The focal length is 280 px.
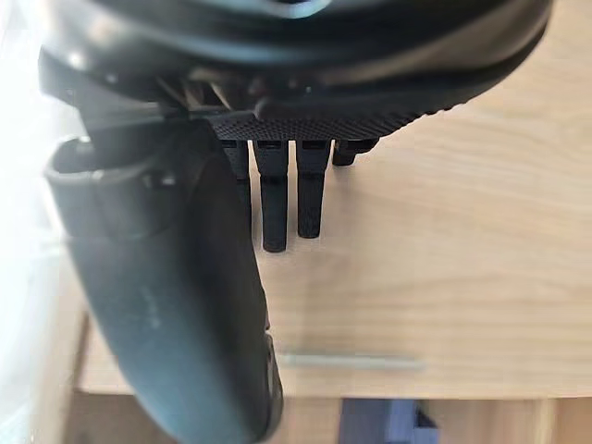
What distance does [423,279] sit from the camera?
0.671 feet

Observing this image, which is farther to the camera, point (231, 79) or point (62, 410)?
point (62, 410)

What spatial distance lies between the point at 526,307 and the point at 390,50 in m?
0.26

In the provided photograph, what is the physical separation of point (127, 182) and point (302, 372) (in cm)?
17.7

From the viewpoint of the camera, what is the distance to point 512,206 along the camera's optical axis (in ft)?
0.73

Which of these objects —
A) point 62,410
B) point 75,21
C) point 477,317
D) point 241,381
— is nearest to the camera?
point 75,21

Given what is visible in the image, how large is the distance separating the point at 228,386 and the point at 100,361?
0.472 feet

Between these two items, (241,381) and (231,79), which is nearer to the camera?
(231,79)

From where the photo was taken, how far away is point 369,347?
194 millimetres

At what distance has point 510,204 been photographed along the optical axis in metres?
0.22

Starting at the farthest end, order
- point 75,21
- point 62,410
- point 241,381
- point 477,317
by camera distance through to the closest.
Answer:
point 477,317 > point 62,410 > point 241,381 > point 75,21

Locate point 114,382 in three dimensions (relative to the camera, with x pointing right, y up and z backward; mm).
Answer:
(-110, -93, -164)

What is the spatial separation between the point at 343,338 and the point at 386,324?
0.03m

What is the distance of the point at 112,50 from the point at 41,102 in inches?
6.82

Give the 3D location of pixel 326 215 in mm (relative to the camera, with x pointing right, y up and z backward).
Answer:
(18, 6, -193)

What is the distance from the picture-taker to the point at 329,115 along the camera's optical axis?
0.06 m

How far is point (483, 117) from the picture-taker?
223mm

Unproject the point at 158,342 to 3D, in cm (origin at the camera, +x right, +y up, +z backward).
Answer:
(-2.9, -2.5, -5.8)

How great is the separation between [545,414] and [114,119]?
1.179 feet

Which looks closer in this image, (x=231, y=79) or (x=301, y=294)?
(x=231, y=79)

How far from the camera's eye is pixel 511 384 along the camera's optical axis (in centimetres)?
21.5

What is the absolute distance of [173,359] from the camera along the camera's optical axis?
61mm

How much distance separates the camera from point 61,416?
0.16 metres
